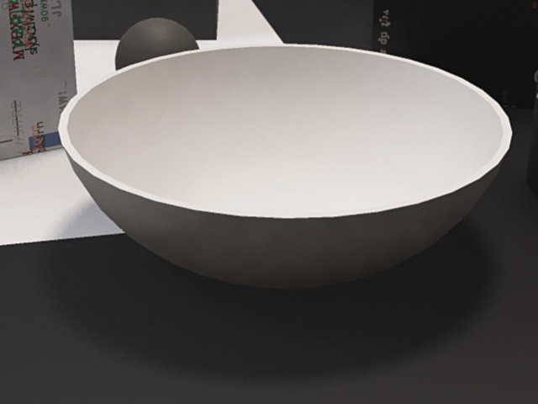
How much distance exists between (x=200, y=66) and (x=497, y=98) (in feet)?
0.545

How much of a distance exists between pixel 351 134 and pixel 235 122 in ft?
0.165

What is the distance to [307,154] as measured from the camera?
492 mm

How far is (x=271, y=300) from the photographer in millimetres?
408

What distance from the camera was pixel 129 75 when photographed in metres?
0.470

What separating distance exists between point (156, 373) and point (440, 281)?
0.378 ft

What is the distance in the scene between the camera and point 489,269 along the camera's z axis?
42.9 centimetres

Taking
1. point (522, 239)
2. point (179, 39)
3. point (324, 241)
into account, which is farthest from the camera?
point (179, 39)

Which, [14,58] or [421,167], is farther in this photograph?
[14,58]

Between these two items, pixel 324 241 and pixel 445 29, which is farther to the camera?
pixel 445 29

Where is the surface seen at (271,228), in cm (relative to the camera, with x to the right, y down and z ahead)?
(0.1, 0.8, 35.6)

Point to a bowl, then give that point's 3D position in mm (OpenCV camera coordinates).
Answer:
(284, 159), at (7, -18, 491)

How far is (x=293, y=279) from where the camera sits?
38.2 cm

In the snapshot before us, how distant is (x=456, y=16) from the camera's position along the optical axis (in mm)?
560

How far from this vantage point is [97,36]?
0.664m

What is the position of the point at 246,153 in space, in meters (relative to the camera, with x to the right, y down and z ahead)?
(-0.010, -0.021, 0.491)

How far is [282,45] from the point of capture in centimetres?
49.8
